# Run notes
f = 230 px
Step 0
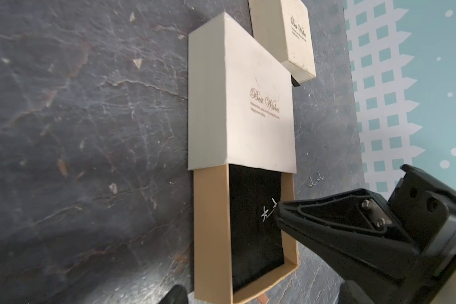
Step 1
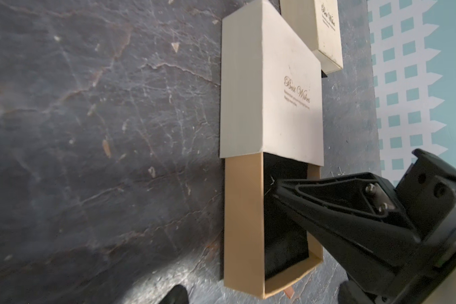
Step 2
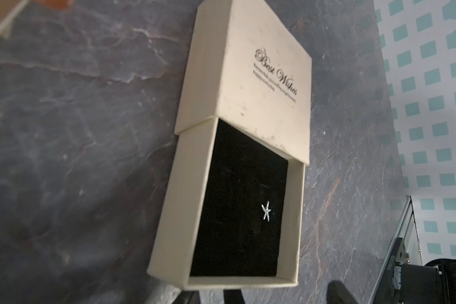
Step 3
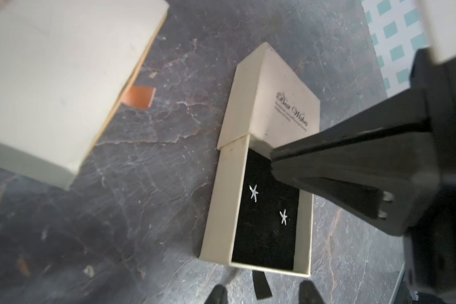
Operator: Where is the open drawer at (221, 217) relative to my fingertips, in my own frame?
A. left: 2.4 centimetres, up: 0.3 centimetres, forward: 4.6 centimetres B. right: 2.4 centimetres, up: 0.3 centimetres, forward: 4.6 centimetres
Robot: A
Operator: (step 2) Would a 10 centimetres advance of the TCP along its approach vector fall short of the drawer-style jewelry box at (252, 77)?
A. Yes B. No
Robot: B
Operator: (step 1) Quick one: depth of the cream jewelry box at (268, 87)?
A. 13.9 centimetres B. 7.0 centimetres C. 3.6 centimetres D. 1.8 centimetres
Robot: A
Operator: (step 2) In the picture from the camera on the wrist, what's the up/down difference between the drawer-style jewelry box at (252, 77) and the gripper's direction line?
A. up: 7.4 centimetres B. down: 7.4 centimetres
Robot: A
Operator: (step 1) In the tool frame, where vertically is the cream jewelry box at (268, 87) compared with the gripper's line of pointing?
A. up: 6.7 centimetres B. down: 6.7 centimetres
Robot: A
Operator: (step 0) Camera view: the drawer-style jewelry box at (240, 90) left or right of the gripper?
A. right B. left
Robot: B
